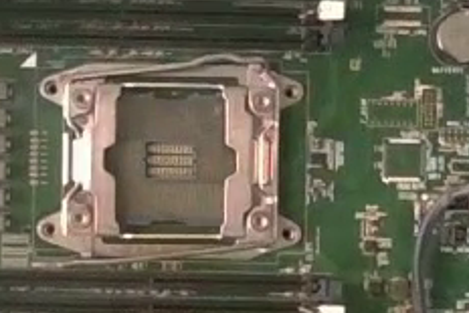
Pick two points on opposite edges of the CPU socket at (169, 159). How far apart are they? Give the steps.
True size ≈ 8.5 cm
Endpoints: (64, 158), (278, 161)
Apparent size = √((278 - 64)² + (161 - 158)²) = 214 px
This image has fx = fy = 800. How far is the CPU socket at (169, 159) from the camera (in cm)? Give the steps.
Depth = focal length × true size / apparent size = 800 × 8.5 / 214 = 31.8 cm
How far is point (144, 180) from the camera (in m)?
0.317
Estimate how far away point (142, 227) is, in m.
0.318
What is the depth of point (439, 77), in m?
0.320
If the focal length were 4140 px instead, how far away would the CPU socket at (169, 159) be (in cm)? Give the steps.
Depth = focal length × true size / apparent size = 4140 × 8.5 / 214 = 164.4 cm
